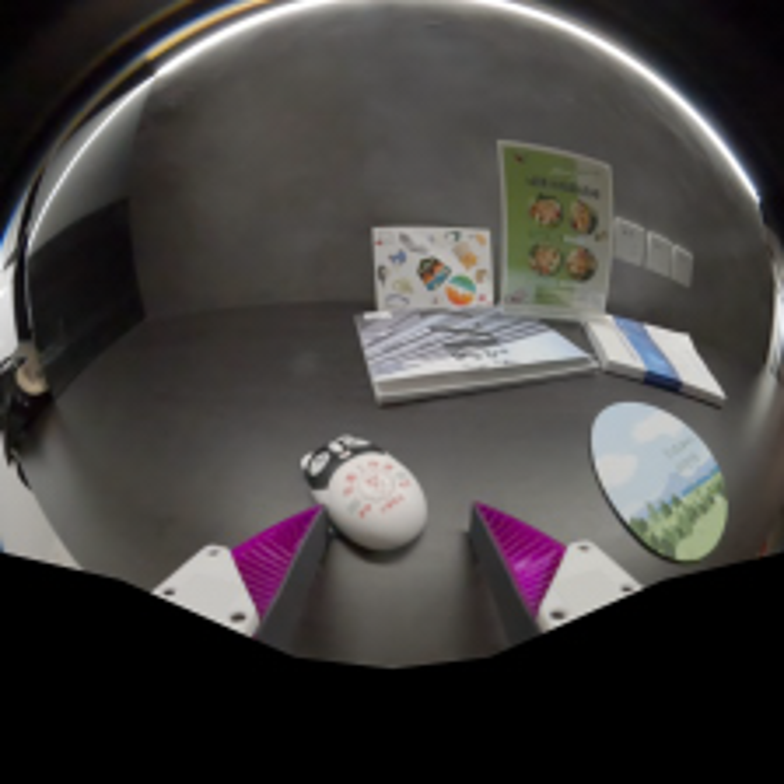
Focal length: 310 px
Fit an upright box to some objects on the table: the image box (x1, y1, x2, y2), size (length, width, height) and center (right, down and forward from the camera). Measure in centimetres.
white computer mouse: [301, 434, 427, 550]; [9.5, 5.6, 3.6]; [-2.1, 6.8, 20.0] cm

